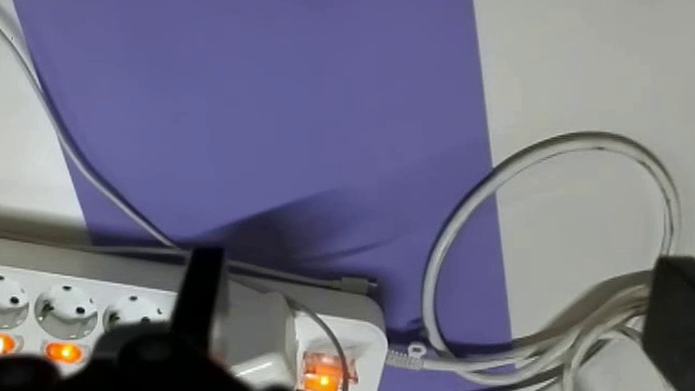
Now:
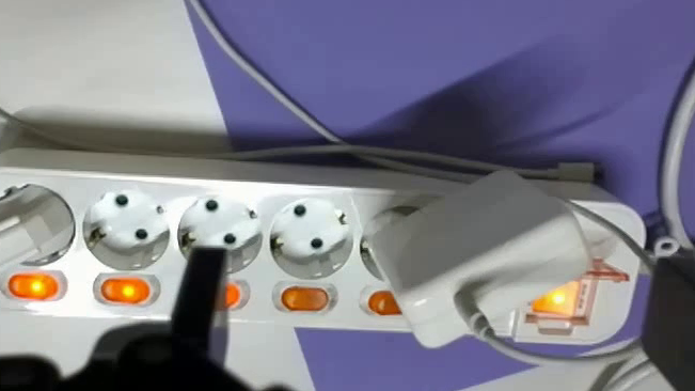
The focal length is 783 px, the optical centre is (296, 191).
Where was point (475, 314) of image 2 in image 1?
out of view
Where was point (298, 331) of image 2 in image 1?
hidden
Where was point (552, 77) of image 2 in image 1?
[339, 214]
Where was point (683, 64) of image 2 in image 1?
[443, 215]
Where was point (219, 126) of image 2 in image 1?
[81, 224]
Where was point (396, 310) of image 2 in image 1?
hidden
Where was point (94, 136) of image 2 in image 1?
out of view
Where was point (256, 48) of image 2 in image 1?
[111, 173]
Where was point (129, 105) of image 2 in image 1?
[14, 203]
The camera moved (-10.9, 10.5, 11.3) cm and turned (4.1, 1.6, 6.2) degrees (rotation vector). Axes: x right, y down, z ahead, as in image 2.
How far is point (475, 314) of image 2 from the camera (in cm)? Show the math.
Same point in image 1: out of view, so can't triangulate
Depth ≈ 27.1 cm
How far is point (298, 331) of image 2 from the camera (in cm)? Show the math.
Same point in image 1: hidden, so can't triangulate
Depth ≈ 41.9 cm
